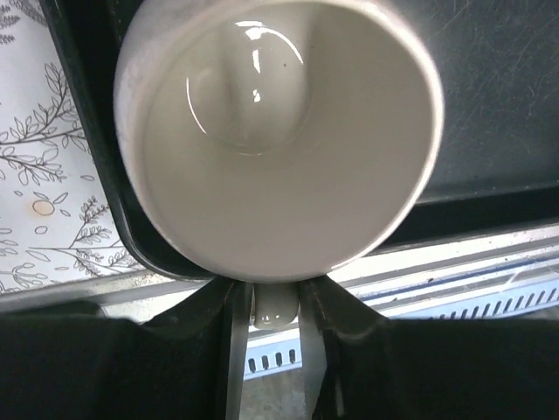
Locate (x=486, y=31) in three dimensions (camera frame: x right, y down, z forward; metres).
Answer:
(0.101, -0.090, 0.165)

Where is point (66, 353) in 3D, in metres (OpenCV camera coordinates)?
(-0.021, 0.013, 0.032)

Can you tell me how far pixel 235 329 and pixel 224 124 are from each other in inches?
3.24

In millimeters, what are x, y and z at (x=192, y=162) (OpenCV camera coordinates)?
(-31, -19, 120)

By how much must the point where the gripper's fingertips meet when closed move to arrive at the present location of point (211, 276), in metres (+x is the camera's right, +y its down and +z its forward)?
(-0.034, 0.015, 0.033)

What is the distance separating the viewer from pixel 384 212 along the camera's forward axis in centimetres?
10.8

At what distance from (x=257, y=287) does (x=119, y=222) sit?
0.241ft

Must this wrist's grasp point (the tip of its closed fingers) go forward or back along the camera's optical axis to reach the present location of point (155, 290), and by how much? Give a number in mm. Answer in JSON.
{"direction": "forward", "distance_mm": 59}

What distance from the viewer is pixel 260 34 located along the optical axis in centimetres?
12.5

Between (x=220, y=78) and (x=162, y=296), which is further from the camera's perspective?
(x=162, y=296)

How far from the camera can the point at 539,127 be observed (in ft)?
0.667

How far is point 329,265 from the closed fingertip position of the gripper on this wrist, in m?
0.045

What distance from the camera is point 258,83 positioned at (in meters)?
0.134

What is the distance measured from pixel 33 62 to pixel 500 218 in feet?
0.849

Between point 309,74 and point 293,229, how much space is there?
0.205ft

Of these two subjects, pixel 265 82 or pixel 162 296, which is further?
pixel 162 296

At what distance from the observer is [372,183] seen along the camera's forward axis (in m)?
0.112

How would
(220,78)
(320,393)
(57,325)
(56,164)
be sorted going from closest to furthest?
(57,325), (320,393), (220,78), (56,164)

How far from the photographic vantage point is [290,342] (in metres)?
0.262

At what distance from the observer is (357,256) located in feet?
0.357

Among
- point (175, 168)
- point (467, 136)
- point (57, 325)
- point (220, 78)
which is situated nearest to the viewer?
point (57, 325)

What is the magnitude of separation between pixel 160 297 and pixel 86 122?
0.122 metres

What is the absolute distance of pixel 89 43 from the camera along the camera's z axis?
121 mm

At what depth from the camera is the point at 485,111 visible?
18.9 centimetres

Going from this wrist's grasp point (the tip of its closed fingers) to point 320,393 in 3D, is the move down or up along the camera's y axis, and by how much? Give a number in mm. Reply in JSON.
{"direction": "down", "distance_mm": 17}

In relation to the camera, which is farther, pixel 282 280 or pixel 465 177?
pixel 465 177

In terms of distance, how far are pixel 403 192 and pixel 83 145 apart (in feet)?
0.456
